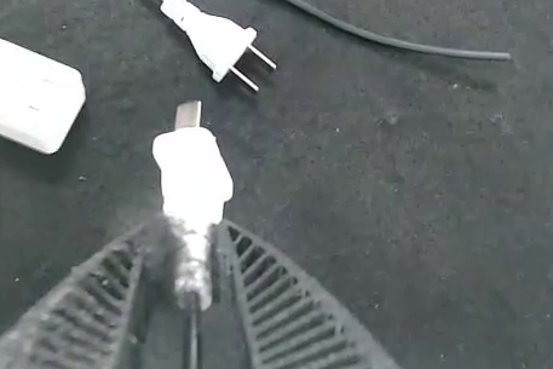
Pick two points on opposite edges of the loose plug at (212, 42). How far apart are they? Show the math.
Actual span ≈ 2.0 cm
Edges: (197, 54), (237, 24)
Span in the image = sqrt((237 - 197)^2 + (54 - 24)^2) = 50 px
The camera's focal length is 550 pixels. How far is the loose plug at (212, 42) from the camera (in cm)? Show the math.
Depth = focal length * actual span / span in the image = 550 * 2.0 / 50 = 22.0 cm
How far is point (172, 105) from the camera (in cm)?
22.2
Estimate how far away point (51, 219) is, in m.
0.206
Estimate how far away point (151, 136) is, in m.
0.218
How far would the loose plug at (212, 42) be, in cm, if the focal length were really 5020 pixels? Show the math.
Depth = focal length * actual span / span in the image = 5020 * 2.0 / 50 = 200.8 cm
